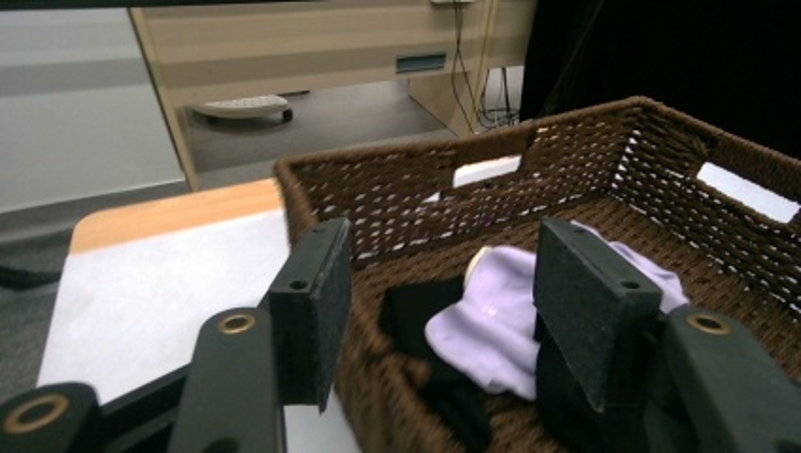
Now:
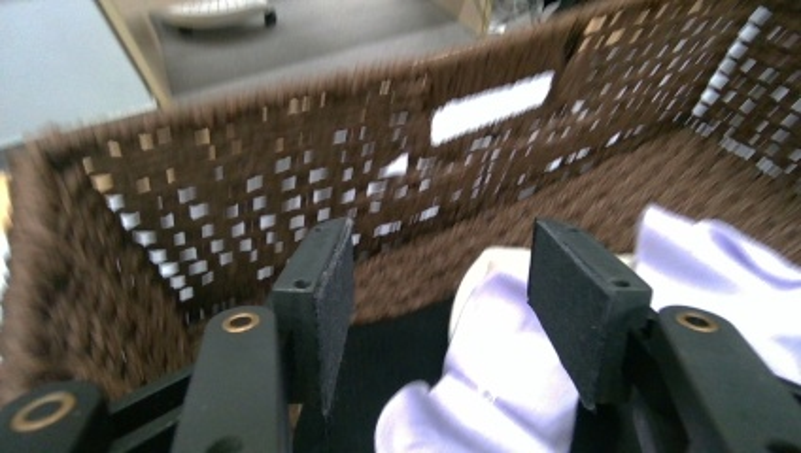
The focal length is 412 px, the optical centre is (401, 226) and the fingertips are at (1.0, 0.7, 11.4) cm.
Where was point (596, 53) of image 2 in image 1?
[544, 146]
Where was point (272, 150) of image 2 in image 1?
[373, 180]
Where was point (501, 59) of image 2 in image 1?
[493, 143]
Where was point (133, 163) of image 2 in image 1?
[313, 176]
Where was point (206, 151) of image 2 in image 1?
[344, 176]
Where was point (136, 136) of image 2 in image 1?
[319, 163]
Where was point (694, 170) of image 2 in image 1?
[612, 220]
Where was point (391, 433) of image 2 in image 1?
[435, 331]
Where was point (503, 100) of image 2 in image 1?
[493, 167]
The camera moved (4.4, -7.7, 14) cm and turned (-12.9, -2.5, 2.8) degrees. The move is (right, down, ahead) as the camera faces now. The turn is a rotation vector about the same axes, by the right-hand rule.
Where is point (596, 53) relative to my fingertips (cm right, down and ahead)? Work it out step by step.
Same point in image 1: (544, 146)
Lens distortion: small
With the camera's turn undone = (544, 146) rotated by (12.9, 2.5, -2.8) degrees = (570, 33)
Parallax in x = 570 - 596 = -26 px
Pixels from centre = 570 - 401 = 169 px
Depth = (focal length * move right - pixels from centre * move ahead) / parallax = (412 * 4.4 - 169 * 14) / (-26) = (1812.8 - 2366) / (-26) = -553.2 / (-26) = 21.3 cm
Right of the camera = (x - centre x) * depth / focal length = (596 - 401) * 21.3 / 412 = 10.1 cm
Down from the camera = (y - centre y) * depth / focal length = (53 - 226) * 21.3 / 412 = -8.9 cm
Offset = (right, down, depth) - fingertips = (10.1, -8.9, 21.3) - (1.0, 0.7, 11.4) = (9.1, -9.6, 9.9) cm
If I closed now, would that point be between the fingertips? no
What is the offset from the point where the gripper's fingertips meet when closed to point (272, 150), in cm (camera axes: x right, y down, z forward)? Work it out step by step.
Same point in image 1: (373, 180)
Lens distortion: small
With the camera's turn undone = (373, 180) rotated by (12.9, 2.5, -2.8) degrees = (385, 83)
Parallax in x = 385 - 272 = 113 px
Pixels from centre = 385 - 401 = -16 px
Depth = (focal length * move right - pixels from centre * move ahead) / parallax = (412 * 4.4 - (-16) * 14) / 113 = (1812.8 - (-224)) / 113 = 2036.8 / 113 = 18.0 cm
Right of the camera = (x - centre x) * depth / focal length = (272 - 401) * 18.0 / 412 = -5.6 cm
Down from the camera = (y - centre y) * depth / focal length = (150 - 226) * 18.0 / 412 = -3.3 cm
Offset = (right, down, depth) - fingertips = (-5.6, -3.3, 18.0) - (1.0, 0.7, 11.4) = (-6.6, -4.0, 6.6) cm
If I closed now, would that point be between the fingertips? no
